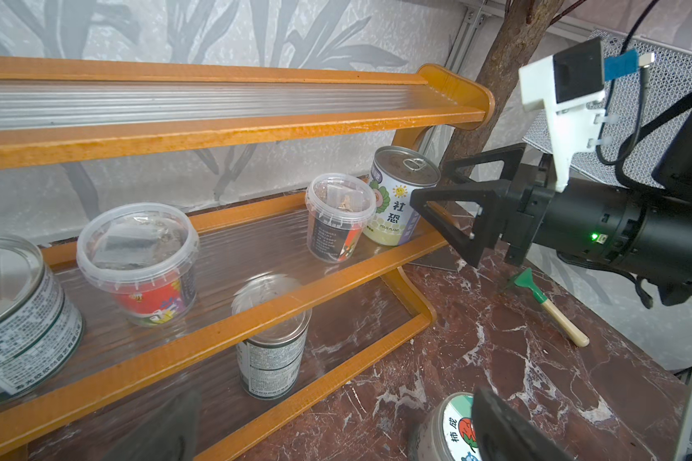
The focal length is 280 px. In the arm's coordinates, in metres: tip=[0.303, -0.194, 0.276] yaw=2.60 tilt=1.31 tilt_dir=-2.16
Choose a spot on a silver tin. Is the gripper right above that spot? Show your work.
Silver tin: pixel (10, 323)
Spot straight below the gripper: below the image
Error right in the image ≈ -0.163 m
Error up in the image ≈ 0.046 m
Image right, in the arm's axes = (cos(yaw), sin(yaw)) = (cos(2.60), sin(2.60)) = (-0.857, 0.516)
Image up, in the arm's axes = (-sin(yaw), cos(yaw)) = (-0.516, -0.857)
Move = error right × image right + error up × image up = -0.163 × (-0.857, 0.516) + 0.046 × (-0.516, -0.857) = (0.116, -0.124) m
Target = tip + move = (0.303, -0.194) + (0.116, -0.124) = (0.419, -0.318) m
Length of the move = √(0.116² + (-0.124)²) = 0.170 m
Lined up (within 0.02 m)? 0.170 ≥ 0.02, so no
